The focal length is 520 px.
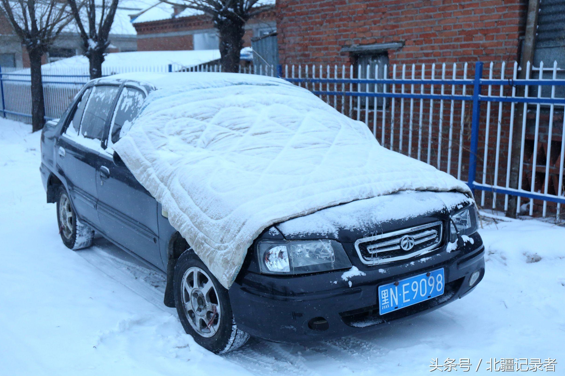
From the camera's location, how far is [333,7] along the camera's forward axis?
8.21m

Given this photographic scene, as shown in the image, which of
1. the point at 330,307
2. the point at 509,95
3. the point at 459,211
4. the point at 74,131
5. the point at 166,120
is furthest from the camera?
the point at 509,95

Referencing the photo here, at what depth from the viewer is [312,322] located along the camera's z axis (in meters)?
2.66

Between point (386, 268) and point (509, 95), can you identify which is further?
point (509, 95)

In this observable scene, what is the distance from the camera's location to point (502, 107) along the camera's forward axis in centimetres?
629

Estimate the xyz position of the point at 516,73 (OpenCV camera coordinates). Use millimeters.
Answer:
(2718, -1330, 6001)

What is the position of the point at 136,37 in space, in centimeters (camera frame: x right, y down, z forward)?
(-907, -941, 3218)

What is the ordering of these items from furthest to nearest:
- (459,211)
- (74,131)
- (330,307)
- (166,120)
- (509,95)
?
(509,95), (74,131), (166,120), (459,211), (330,307)

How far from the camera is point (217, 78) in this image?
13.9ft

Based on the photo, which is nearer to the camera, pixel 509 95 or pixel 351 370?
pixel 351 370

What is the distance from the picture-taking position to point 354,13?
794 cm

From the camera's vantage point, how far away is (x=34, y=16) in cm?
1387

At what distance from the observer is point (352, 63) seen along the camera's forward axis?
8.22 metres

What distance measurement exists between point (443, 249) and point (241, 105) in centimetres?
186

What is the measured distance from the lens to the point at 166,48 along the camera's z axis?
29.3 m

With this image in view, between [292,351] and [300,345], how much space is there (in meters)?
0.10

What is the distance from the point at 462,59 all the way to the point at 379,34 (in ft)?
4.70

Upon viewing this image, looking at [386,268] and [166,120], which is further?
[166,120]

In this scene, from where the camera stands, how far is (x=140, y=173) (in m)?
3.49

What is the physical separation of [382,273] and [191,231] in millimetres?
1106

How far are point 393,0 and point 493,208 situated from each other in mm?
3430

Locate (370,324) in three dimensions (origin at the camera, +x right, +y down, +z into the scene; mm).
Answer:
(466, 727, 2745)

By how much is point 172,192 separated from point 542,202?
4.52 m
